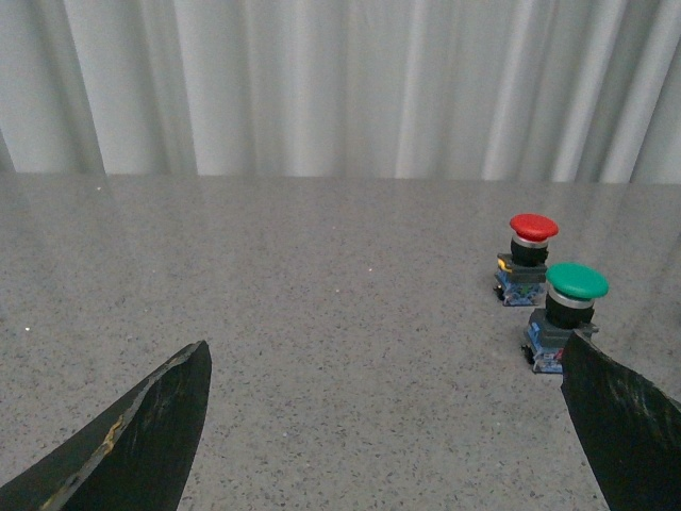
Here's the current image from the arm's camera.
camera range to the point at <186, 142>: 68 centimeters
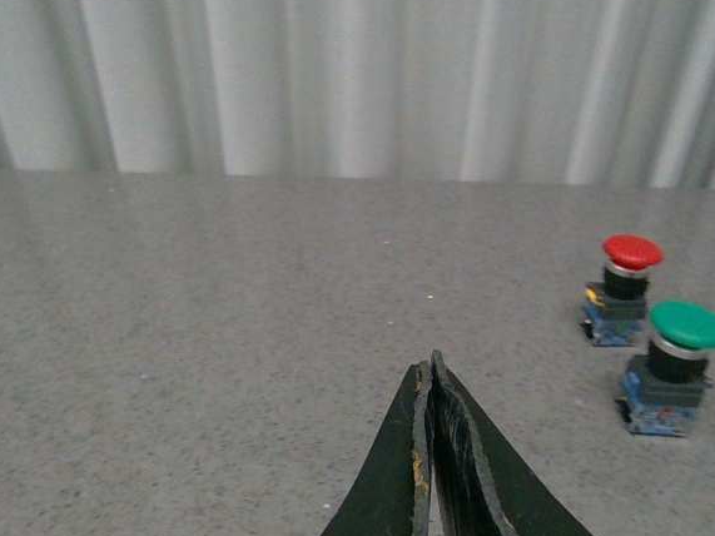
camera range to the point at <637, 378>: 29 centimeters
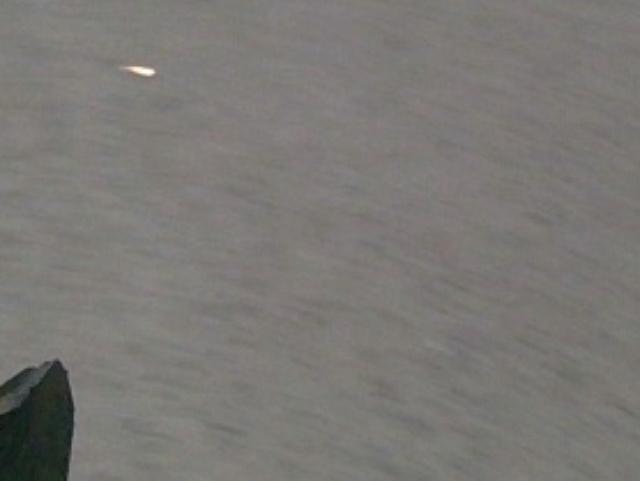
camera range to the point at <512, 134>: 32 centimeters
